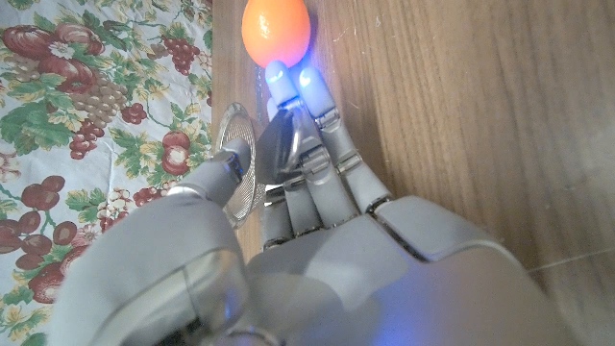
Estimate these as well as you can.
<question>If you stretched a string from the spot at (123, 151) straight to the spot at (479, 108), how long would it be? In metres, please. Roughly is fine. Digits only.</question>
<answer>0.55</answer>
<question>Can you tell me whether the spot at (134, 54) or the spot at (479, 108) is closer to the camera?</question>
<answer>spot at (479, 108)</answer>
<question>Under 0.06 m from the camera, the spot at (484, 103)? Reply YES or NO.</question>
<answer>NO</answer>
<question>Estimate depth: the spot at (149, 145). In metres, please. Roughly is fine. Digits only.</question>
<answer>0.46</answer>
